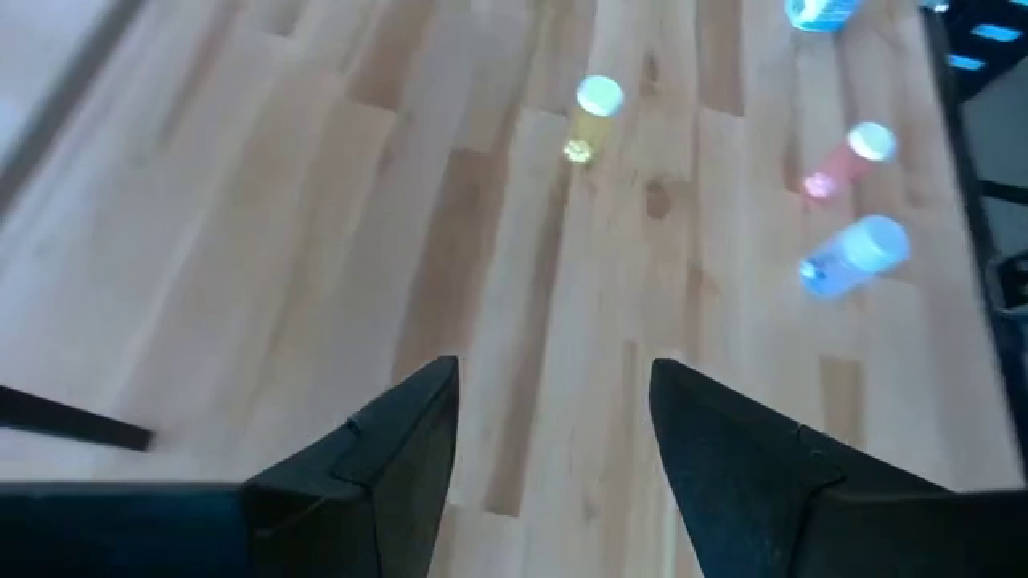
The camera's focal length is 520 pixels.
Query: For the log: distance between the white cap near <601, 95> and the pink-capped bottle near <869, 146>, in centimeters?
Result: approximately 18 centimeters
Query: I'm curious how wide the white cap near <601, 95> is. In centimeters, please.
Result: approximately 3 centimeters
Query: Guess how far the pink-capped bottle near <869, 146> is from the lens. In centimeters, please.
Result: approximately 34 centimeters
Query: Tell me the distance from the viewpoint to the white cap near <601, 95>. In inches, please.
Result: approximately 13 inches
